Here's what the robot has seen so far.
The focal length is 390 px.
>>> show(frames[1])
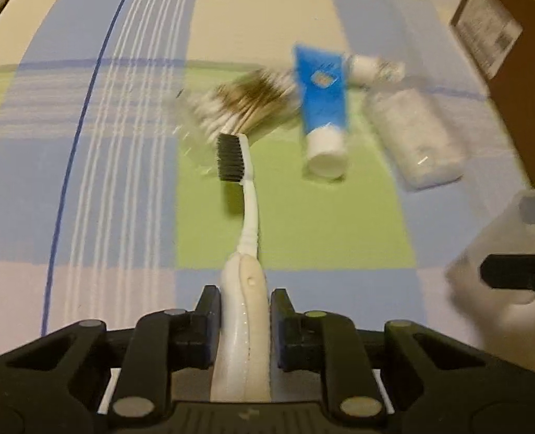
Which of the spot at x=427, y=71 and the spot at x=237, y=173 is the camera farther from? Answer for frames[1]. the spot at x=427, y=71
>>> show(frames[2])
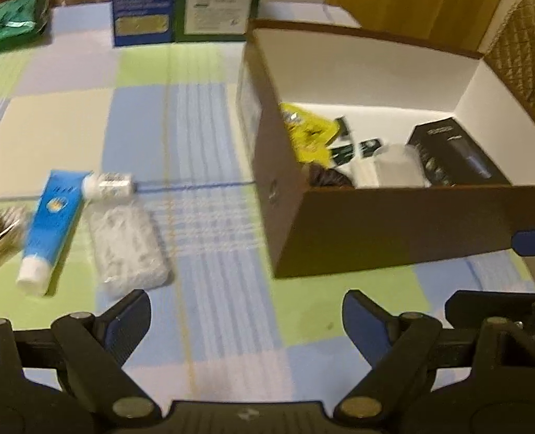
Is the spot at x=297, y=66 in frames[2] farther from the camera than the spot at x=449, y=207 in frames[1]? yes
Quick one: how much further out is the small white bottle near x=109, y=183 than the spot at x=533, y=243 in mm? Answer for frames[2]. 129 millimetres
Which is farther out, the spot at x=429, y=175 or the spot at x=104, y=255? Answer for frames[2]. the spot at x=429, y=175
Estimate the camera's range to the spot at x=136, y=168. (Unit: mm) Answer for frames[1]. 232 millimetres
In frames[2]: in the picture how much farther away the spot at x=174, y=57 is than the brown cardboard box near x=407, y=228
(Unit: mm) 206 millimetres
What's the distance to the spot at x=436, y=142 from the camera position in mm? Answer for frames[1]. 259 millimetres
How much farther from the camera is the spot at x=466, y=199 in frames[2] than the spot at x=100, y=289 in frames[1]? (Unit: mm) 88 millimetres
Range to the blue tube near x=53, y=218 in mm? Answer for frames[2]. 308 millimetres
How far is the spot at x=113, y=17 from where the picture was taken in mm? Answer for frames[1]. 300 millimetres
